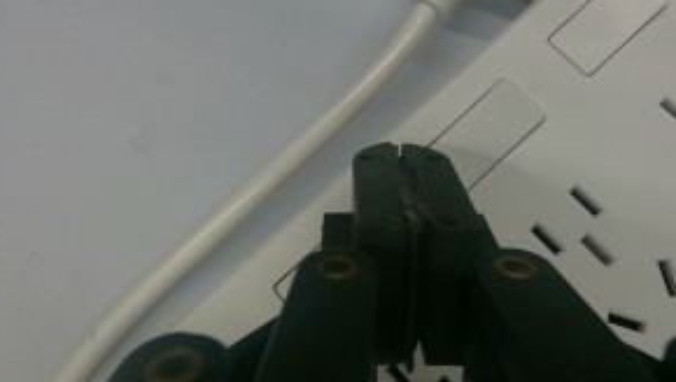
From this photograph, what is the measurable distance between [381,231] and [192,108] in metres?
0.10

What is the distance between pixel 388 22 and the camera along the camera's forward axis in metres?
0.15

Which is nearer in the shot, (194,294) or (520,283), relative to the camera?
(520,283)

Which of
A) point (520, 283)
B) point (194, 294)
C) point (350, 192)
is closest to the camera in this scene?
point (520, 283)

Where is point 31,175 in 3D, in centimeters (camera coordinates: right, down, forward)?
(-9.1, -0.5, 15.3)

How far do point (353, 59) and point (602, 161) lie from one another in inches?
2.94

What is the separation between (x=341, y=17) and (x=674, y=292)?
113 mm

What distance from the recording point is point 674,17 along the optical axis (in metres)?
0.12

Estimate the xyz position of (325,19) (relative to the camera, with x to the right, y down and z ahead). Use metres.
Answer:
(-0.004, -0.053, 0.154)

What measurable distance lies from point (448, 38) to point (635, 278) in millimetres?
82

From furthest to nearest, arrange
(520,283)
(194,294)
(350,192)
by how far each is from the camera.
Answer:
(194,294), (350,192), (520,283)

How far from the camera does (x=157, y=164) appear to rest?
150mm

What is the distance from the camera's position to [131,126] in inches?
6.01

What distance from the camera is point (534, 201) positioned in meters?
0.11

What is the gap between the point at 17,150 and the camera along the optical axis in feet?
0.51

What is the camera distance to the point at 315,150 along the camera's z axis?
0.423ft

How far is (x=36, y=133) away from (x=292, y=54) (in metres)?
0.08

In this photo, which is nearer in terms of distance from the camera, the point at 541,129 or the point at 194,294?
the point at 541,129

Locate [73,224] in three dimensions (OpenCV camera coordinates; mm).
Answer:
(-76, 10, 148)

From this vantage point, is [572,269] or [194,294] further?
[194,294]

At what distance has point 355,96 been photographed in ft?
0.42

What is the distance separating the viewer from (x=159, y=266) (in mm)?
133

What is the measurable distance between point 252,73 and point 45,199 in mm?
71
